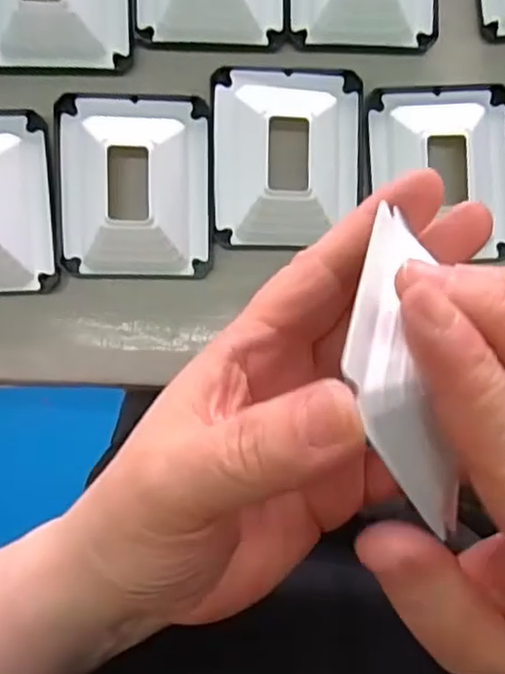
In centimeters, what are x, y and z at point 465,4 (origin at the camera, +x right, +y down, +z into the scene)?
(9.9, -15.1, 30.1)

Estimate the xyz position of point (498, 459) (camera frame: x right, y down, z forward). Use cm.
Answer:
(5.2, 2.6, 12.8)

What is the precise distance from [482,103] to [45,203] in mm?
204

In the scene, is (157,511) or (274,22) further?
(274,22)

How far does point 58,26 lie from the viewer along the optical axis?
30.2cm

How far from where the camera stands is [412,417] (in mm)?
137

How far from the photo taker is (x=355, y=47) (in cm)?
30.6

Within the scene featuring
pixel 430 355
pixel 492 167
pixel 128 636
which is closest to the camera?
pixel 430 355

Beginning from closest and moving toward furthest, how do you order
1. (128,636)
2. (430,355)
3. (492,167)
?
(430,355)
(128,636)
(492,167)

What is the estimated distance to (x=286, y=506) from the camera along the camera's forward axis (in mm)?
192

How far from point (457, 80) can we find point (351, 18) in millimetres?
55

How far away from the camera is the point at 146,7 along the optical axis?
1.009 ft

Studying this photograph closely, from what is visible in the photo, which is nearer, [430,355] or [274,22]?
[430,355]

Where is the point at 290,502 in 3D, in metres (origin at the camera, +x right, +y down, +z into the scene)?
(0.012, 0.051, 0.192)

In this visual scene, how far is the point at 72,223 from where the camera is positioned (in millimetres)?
306

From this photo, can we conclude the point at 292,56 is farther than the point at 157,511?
Yes

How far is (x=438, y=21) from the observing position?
11.90 inches

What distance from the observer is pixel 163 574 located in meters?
0.160

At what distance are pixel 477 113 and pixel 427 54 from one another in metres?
0.036

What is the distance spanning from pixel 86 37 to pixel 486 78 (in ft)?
0.593

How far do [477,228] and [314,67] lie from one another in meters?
0.148

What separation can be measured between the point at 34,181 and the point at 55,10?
2.82 inches

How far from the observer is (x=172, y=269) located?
0.985 ft
